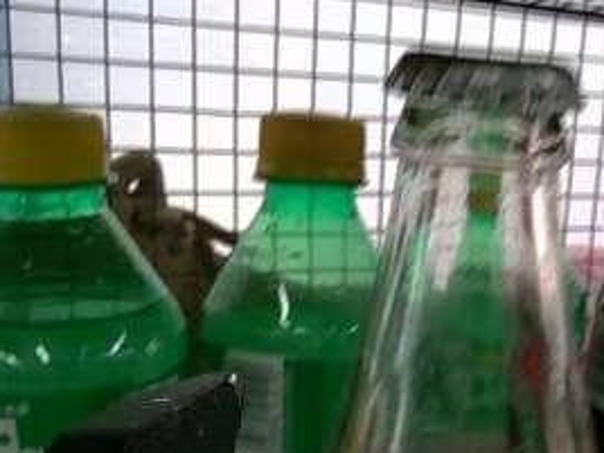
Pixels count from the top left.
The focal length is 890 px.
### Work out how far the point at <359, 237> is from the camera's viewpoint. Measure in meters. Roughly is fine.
0.26 m.

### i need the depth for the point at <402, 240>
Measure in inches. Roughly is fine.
6 in.

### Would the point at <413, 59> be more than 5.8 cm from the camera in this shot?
Yes.

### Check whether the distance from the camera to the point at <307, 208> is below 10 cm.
No.

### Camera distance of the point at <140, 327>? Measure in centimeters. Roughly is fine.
23 cm.

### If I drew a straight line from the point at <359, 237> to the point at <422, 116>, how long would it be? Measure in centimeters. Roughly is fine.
12 cm.

